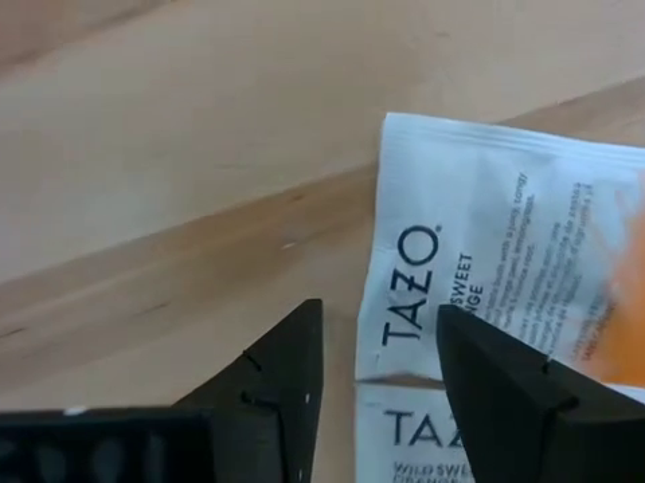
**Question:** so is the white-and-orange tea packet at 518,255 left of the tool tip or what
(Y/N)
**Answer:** N.

